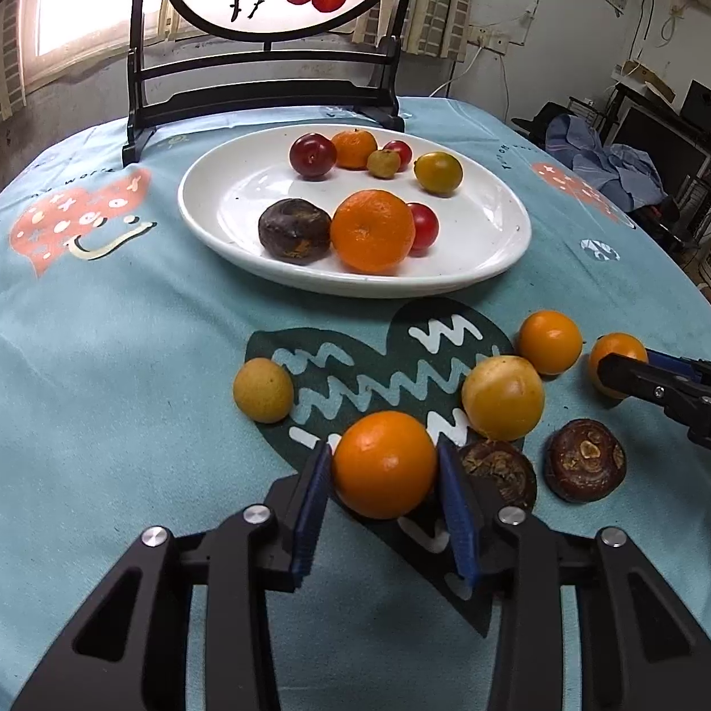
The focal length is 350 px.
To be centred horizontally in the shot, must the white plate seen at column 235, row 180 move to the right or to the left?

right

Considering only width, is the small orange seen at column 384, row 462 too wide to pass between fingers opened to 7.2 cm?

no

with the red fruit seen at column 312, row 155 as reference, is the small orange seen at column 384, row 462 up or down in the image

down

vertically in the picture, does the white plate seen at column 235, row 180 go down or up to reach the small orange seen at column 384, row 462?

down

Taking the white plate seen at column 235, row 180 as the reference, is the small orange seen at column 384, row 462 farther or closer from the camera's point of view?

closer

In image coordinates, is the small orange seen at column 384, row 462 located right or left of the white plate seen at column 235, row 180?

right

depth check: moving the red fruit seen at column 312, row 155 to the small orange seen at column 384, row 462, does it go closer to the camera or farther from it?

closer

